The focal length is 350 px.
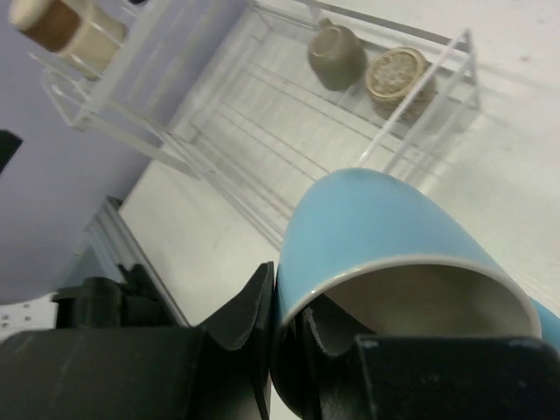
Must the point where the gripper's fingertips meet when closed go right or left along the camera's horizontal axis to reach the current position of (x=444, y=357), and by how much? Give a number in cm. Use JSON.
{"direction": "right", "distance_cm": 1.6}

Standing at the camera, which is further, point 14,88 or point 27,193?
point 27,193

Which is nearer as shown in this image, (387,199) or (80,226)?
(387,199)

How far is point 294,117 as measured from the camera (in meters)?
0.516

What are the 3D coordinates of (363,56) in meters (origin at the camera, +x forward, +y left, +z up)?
(0.414, -0.093, 0.192)

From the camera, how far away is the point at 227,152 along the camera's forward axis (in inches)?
22.49

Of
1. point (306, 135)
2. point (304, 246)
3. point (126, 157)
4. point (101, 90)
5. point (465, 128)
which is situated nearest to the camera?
point (304, 246)

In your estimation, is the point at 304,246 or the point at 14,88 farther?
the point at 14,88

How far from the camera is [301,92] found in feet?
1.709

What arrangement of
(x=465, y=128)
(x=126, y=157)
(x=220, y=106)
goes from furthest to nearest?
(x=126, y=157), (x=220, y=106), (x=465, y=128)

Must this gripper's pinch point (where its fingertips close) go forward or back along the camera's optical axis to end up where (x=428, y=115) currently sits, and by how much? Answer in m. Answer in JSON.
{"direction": "forward", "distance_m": 0.177}

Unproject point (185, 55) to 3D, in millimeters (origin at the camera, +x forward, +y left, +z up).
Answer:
(558, 166, 261)

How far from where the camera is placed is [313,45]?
40.0 centimetres

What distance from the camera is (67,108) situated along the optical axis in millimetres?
388

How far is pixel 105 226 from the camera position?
692 millimetres

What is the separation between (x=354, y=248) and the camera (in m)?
0.103

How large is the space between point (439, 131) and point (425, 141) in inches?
0.73

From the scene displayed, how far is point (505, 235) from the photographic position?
0.343 meters

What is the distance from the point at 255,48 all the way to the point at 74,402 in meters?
0.644

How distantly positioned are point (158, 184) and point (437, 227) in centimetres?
61.0

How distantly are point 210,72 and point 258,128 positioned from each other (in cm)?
18.8

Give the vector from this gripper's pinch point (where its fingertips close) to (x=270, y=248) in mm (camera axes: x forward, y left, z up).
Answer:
(334, 21, -29)

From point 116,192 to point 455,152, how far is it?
647 mm

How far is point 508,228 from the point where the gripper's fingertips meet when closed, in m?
0.296

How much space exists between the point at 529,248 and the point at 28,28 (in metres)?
0.527

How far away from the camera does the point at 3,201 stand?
593 millimetres

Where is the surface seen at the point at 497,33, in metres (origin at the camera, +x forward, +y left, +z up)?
(0.392, -0.243, 0.210)
